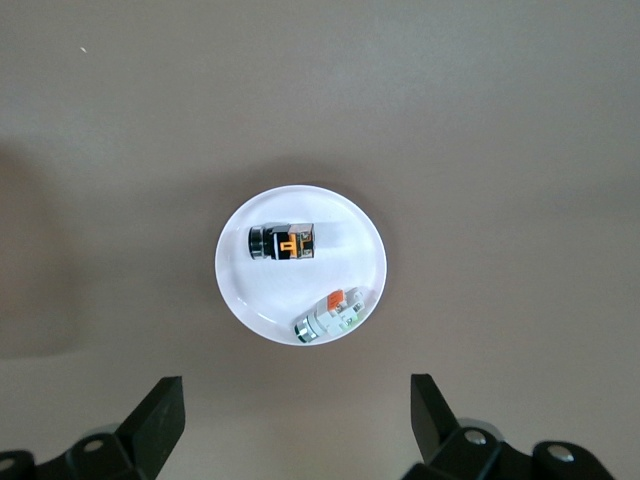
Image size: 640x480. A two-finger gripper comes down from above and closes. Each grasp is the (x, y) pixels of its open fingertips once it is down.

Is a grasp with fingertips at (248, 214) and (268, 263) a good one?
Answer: Yes

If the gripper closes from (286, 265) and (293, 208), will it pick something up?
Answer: Yes

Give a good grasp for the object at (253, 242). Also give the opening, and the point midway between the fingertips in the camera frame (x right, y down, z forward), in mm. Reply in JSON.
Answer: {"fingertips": [[271, 261], [292, 213]], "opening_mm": 59, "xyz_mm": [-43, -4, 414]}

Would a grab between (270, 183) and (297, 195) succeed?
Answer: No

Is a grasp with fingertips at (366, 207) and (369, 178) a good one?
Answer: No

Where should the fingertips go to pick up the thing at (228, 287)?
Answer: [[316, 283], [322, 351]]

